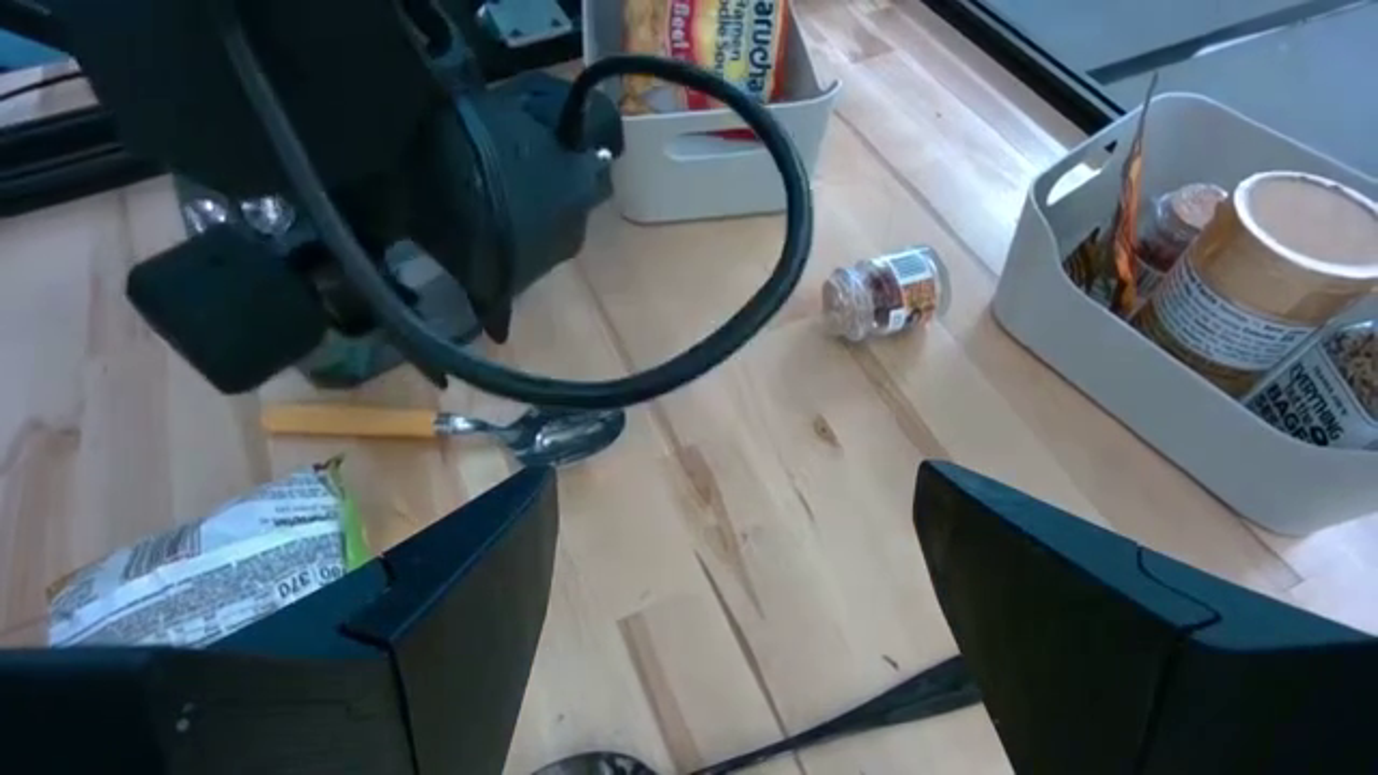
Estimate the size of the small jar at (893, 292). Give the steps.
Physical span ≈ 6.2 cm
Opposite edges: (825, 310), (946, 280)
Span in the image = √((946 - 825)² + (310 - 280)²) = 125 px
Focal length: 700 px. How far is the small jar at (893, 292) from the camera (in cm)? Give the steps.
Depth = focal length × physical span / span in the image = 700 × 6.2 / 125 = 34.7 cm
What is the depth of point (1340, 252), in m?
0.25
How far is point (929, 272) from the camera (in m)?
0.35
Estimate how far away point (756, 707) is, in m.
0.28
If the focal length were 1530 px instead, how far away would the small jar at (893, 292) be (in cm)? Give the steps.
Depth = focal length × physical span / span in the image = 1530 × 6.2 / 125 = 75.9 cm
